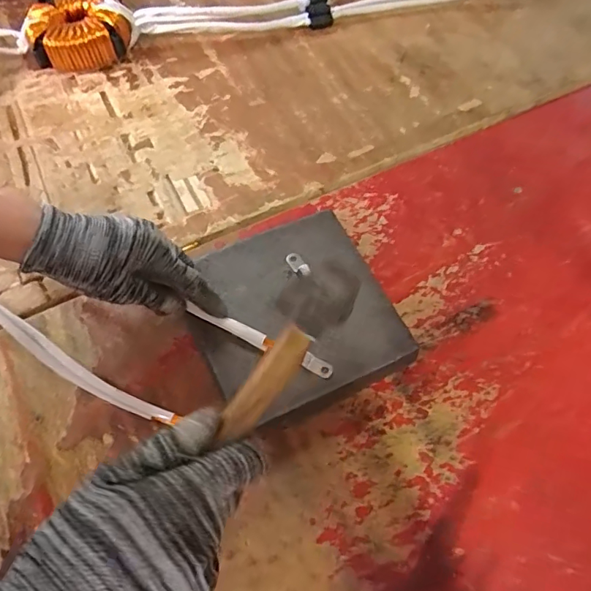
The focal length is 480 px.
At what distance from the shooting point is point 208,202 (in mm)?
493

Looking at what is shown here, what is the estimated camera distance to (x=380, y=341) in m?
0.398

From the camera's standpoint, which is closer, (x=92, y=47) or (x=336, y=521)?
(x=336, y=521)

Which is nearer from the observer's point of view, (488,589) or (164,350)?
(488,589)

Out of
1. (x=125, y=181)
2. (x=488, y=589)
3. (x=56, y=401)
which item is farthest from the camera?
(x=125, y=181)

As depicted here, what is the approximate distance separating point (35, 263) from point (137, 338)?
0.123 metres

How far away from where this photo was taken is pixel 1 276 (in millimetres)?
451

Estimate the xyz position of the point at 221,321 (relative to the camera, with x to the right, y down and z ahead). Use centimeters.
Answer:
(-6.0, 2.1, 39.0)

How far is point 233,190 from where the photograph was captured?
0.503m

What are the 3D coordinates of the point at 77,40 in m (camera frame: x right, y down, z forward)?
(-0.252, -0.295, 0.551)

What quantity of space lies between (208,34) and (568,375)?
57.0cm

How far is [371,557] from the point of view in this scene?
35.1 centimetres

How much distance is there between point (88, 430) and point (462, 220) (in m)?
0.402

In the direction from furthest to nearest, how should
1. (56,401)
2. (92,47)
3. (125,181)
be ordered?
(92,47), (125,181), (56,401)

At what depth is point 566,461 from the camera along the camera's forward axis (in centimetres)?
38.3

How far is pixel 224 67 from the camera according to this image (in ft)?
1.950

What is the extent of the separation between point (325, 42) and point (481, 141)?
246mm

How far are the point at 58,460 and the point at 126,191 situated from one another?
0.898 ft

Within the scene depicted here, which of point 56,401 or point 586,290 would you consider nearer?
point 56,401

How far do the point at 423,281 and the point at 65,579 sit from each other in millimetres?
366

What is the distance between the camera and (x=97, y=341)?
427mm

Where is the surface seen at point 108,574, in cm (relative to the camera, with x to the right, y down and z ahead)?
(-7.7, 11.5, 19.6)

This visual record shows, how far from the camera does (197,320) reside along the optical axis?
0.399m
